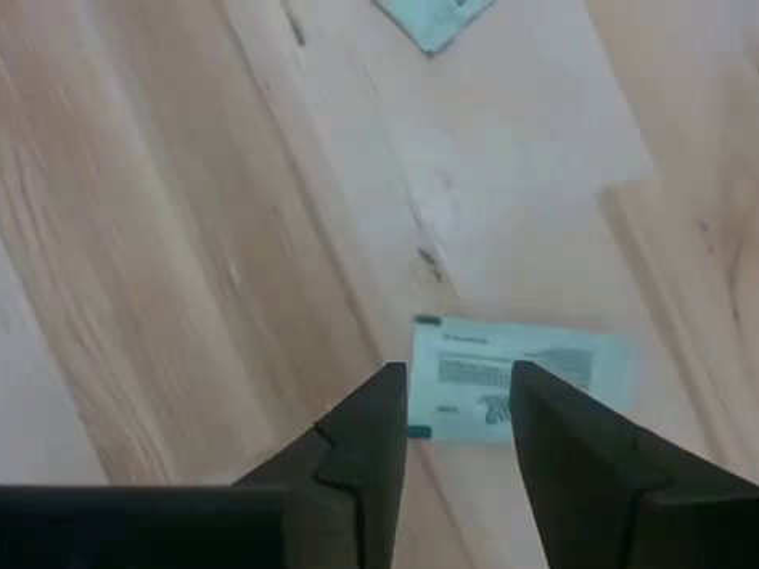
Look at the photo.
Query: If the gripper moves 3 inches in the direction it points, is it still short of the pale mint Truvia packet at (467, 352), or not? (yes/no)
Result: No.
